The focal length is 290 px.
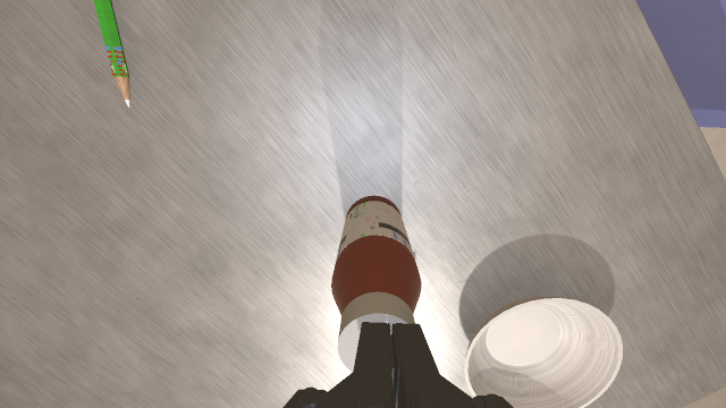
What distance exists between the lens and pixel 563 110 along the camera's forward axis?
20.5 centimetres

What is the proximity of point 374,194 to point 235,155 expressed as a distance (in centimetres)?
10.8

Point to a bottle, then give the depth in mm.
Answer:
[373, 272], 126 mm

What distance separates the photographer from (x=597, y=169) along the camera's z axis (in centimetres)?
21.6

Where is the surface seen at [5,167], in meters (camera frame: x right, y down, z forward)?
(-0.274, -0.028, 0.226)

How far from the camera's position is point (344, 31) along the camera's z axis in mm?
194

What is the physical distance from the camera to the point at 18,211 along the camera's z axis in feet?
0.774

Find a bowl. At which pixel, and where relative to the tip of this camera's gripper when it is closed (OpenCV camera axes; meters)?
(543, 354), offset (0.151, 0.086, 0.160)

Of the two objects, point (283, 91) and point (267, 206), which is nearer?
point (283, 91)

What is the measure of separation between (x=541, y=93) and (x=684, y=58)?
529 mm

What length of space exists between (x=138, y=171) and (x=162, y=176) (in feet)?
0.059

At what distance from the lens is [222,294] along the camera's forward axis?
0.834ft

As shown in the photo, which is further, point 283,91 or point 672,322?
point 672,322

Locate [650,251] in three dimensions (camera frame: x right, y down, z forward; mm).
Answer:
(229, 37, 234)

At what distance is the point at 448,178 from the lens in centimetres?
22.1

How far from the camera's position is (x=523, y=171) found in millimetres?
218

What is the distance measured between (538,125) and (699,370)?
281mm

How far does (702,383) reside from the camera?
0.271 metres
